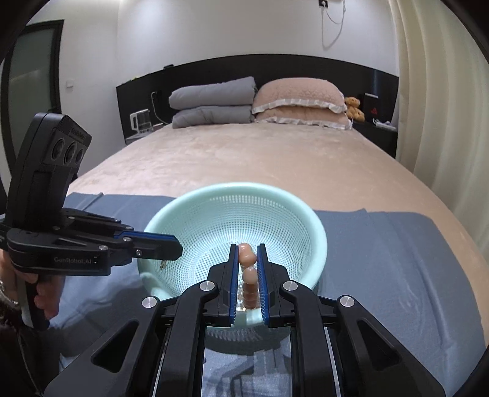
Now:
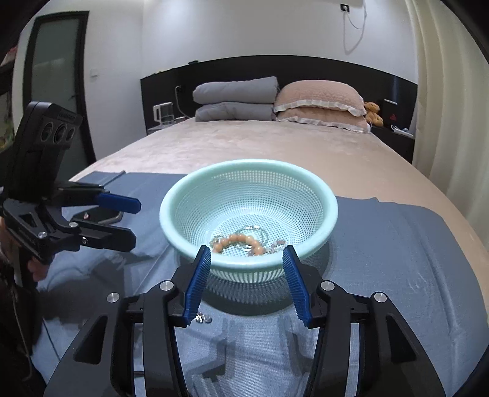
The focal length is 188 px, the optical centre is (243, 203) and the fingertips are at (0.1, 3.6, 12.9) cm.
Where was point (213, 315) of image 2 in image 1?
[207, 355]
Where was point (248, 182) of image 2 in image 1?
[230, 206]
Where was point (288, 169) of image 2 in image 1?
[272, 193]
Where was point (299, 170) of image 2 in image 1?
[284, 194]
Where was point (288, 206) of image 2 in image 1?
[273, 231]
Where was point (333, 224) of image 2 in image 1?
[324, 260]
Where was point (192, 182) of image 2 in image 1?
[174, 210]
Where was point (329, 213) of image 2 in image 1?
[318, 245]
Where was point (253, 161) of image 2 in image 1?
[236, 185]
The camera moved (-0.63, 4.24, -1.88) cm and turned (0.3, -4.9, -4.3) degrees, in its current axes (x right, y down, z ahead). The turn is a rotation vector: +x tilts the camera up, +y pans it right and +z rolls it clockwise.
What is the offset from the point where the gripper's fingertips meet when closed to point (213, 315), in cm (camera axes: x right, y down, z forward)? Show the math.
Same point in image 1: (207, 355)
Lens distortion: too large to triangulate
Depth ~ 16.8 cm
Right of the camera ~ -3.1 cm
Down from the camera ~ 11.6 cm
Offset = (right, down, depth) - fingertips = (-3.1, 11.6, 16.8) - (0.1, 3.6, 12.9) = (-3.2, 8.0, 3.9) cm
Is that point where the fingertips would close? no
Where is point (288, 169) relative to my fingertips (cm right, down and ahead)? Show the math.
Same point in image 1: (272, 193)
Lens distortion: small
Corrected for the turn = (272, 193) rotated by (-0.3, 4.9, 4.3) degrees = (289, 197)
Shift in y = 197 - 169 = 28 px
Pixels from centre = 197 - 203 = -6 px
Depth = (focal length * move down - pixels from centre * move ahead) / shift = (188 * 4.24 - (-6) * (-1.88)) / 28 = (797.12 - 11.28) / 28 = 785.84 / 28 = 28.1 cm
Right of the camera ~ 6.9 cm
Down from the camera ~ -5.3 cm
Offset = (right, down, depth) - fingertips = (6.9, -5.3, 28.1) - (0.1, 3.6, 12.9) = (6.8, -8.9, 15.2) cm
Is that point where the fingertips would close? no
